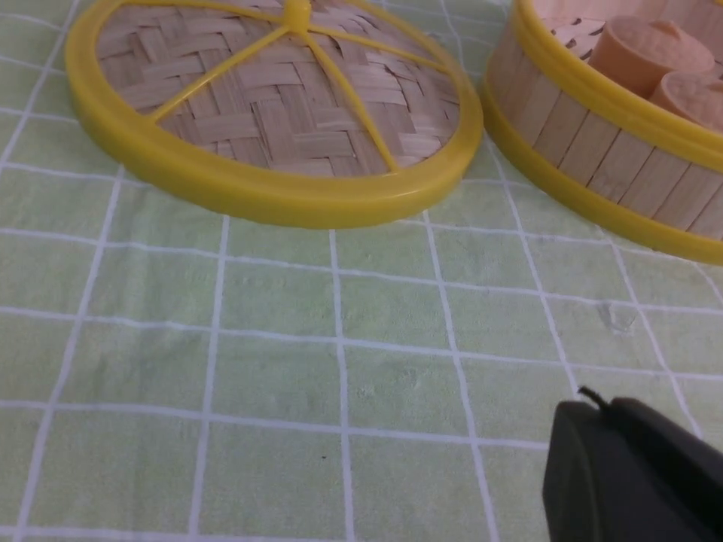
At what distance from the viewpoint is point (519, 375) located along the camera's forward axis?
0.895 feet

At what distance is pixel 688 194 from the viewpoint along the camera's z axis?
1.098ft

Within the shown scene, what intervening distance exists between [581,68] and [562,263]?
0.094 metres

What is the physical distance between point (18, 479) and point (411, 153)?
0.218 meters

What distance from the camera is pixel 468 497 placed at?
9.00 inches

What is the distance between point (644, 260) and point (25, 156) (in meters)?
0.294

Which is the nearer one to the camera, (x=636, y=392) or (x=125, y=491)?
(x=125, y=491)

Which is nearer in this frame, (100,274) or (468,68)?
(100,274)

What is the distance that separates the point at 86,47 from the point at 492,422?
0.832ft

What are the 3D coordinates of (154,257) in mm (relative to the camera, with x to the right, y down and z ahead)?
(-82, -5, 267)

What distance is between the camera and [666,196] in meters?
0.338

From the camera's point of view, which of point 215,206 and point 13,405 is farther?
point 215,206

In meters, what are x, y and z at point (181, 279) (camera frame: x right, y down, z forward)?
(-0.070, 0.003, 0.263)

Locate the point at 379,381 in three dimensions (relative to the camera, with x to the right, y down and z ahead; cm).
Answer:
(0.7, 4.1, 25.2)

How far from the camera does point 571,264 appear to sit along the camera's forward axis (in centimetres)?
33.1

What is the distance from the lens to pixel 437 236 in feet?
1.054

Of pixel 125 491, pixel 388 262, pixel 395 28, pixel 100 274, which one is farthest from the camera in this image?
pixel 395 28

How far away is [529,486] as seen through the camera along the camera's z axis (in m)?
0.238

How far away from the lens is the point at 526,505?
0.232 metres

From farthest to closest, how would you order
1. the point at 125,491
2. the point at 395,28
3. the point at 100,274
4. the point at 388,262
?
the point at 395,28
the point at 388,262
the point at 100,274
the point at 125,491

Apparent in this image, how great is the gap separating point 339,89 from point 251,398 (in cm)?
16.7

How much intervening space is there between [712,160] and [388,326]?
172 millimetres

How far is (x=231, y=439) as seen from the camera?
22.0 centimetres
